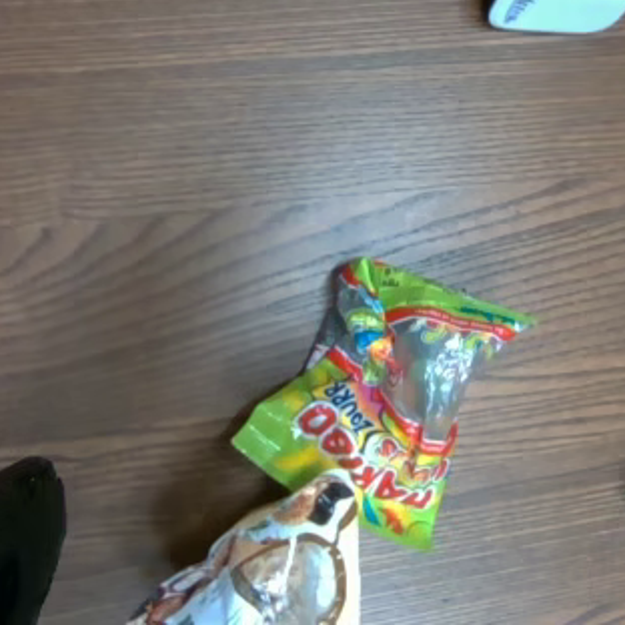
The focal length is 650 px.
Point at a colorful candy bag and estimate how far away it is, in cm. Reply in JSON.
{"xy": [361, 417], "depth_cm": 36.8}
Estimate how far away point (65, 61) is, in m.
0.382
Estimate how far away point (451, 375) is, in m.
0.364
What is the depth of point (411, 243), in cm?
41.8
